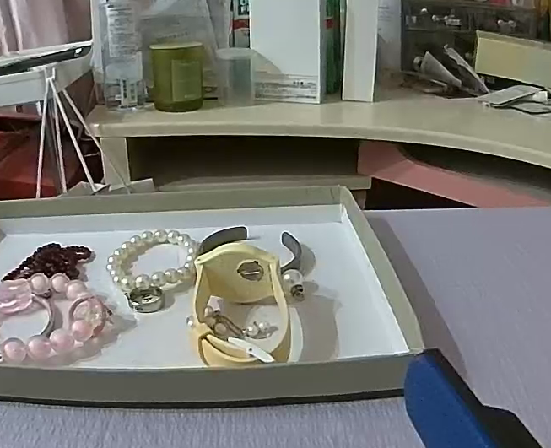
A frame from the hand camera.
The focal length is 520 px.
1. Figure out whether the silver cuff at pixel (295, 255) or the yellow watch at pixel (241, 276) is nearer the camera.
Between the yellow watch at pixel (241, 276) and the silver cuff at pixel (295, 255), the lens is nearest to the yellow watch.
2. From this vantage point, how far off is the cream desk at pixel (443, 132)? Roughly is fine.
Seen from the camera, the cream desk at pixel (443, 132) lies at a depth of 66 cm.
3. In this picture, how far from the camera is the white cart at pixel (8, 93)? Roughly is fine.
The white cart at pixel (8, 93) appears at a camera distance of 60 cm.
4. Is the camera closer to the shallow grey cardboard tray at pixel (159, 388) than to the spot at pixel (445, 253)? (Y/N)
Y.
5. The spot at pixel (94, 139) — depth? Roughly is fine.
The distance between the lens and the spot at pixel (94, 139) is 66 cm.
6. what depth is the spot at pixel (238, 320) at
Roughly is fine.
The image puts the spot at pixel (238, 320) at a depth of 29 cm.
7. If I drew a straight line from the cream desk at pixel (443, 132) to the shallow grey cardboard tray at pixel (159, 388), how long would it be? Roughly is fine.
The distance from the cream desk at pixel (443, 132) to the shallow grey cardboard tray at pixel (159, 388) is 55 cm.
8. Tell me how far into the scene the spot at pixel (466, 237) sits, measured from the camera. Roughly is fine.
From where the picture was taken, the spot at pixel (466, 237) is about 37 cm away.
